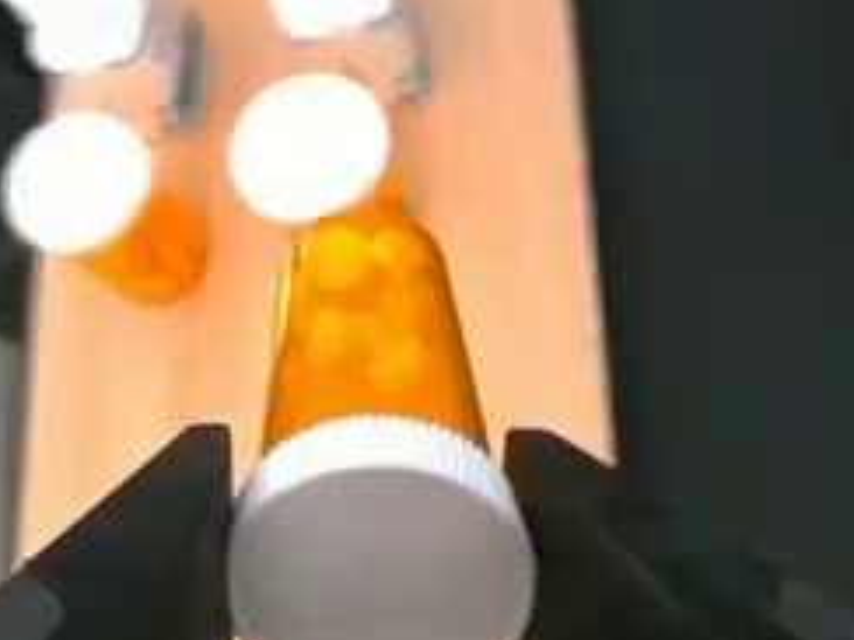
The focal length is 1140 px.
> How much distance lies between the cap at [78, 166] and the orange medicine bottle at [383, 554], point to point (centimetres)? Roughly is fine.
roughly 27 cm
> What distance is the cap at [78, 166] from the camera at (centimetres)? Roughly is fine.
Maybe 34 cm.
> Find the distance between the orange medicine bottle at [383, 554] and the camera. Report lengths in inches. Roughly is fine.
Somewhere near 4 in.
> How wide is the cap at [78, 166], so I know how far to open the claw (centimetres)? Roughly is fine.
That'd be about 5 cm.
